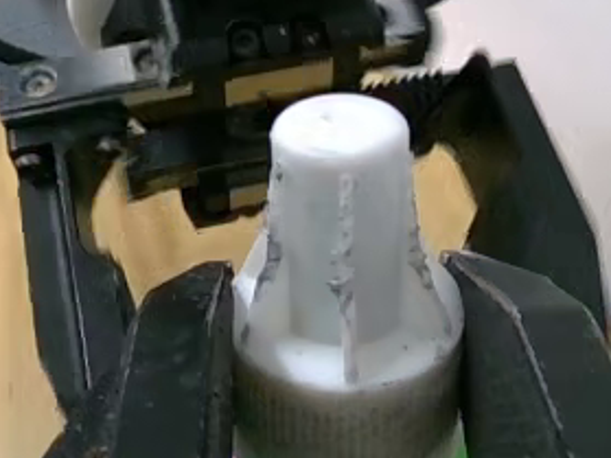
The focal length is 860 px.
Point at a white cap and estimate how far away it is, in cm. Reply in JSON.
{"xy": [347, 329], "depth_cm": 8.5}
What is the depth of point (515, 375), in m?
0.076
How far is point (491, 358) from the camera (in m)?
0.082
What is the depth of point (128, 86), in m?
0.140
